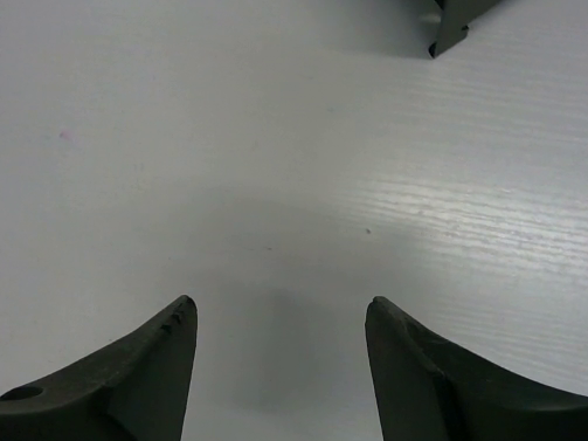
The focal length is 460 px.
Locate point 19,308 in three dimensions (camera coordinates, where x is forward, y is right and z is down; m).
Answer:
(0.294, -0.180, 0.058)

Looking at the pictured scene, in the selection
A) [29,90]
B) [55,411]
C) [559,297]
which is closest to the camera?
[55,411]

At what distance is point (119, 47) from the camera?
28.4cm

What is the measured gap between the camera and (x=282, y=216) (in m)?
0.259

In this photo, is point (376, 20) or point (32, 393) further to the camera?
point (376, 20)

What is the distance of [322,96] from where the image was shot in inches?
10.08

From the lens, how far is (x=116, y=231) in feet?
0.921

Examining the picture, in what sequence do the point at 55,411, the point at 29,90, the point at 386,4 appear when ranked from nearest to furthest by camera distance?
the point at 55,411
the point at 386,4
the point at 29,90

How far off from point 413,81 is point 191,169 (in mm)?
134

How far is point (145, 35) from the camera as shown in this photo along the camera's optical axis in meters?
0.281

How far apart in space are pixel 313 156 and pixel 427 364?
0.180 meters

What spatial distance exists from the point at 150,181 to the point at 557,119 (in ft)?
0.735

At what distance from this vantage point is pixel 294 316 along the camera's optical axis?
0.256 meters

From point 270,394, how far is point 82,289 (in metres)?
0.135

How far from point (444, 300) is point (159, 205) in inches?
6.72

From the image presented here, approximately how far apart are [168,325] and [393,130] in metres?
0.175

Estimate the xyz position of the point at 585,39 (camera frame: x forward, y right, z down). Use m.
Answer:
(0.229, 0.143, -0.089)

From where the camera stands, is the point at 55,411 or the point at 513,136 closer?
the point at 55,411

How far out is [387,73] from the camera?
0.249 m

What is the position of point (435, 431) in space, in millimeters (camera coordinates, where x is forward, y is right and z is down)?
(82, 26, 38)

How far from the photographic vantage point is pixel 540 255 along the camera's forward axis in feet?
0.754

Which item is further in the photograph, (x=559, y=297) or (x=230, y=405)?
(x=230, y=405)

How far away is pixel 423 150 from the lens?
244mm
